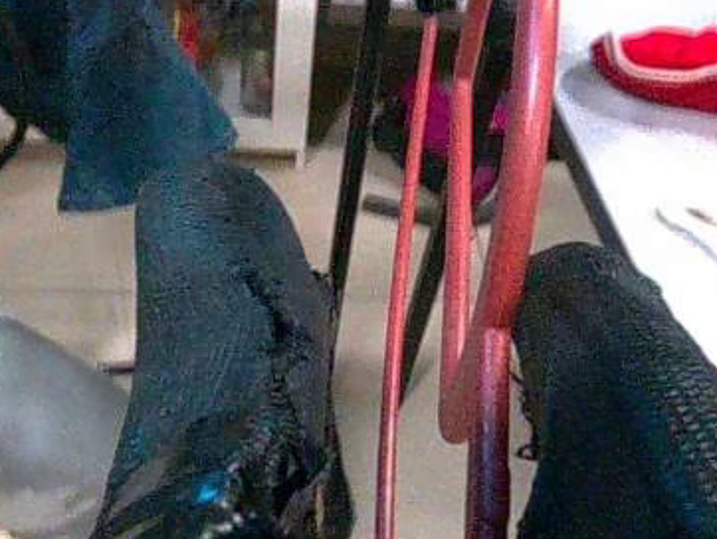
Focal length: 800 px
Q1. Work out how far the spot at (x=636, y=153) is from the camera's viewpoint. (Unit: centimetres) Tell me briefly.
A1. It's about 41.0 cm away.

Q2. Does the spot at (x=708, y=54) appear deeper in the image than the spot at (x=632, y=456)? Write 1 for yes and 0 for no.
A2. 1

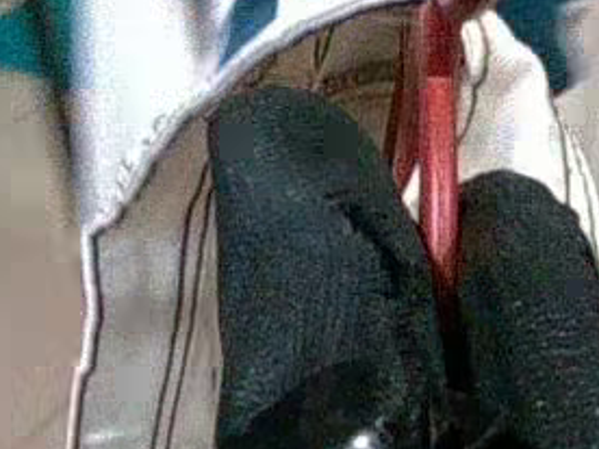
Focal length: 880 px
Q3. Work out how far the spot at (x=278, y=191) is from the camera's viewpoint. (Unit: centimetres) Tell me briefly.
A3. It's about 7.4 cm away.

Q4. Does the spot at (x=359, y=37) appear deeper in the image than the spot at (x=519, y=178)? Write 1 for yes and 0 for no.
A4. 1

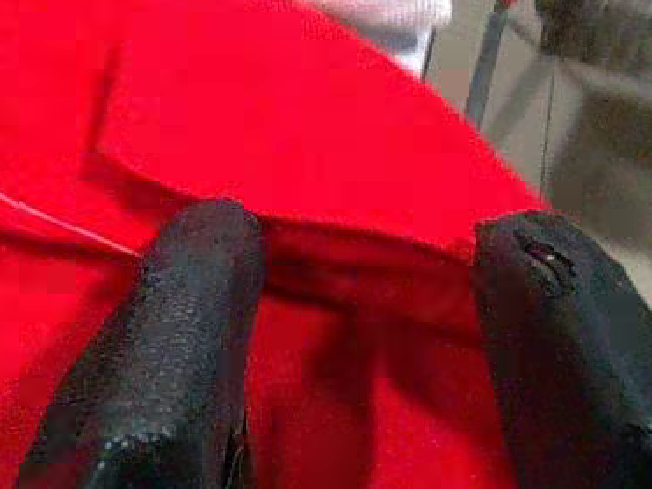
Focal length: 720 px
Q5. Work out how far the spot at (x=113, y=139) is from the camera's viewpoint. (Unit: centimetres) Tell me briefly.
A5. It's about 10.8 cm away.

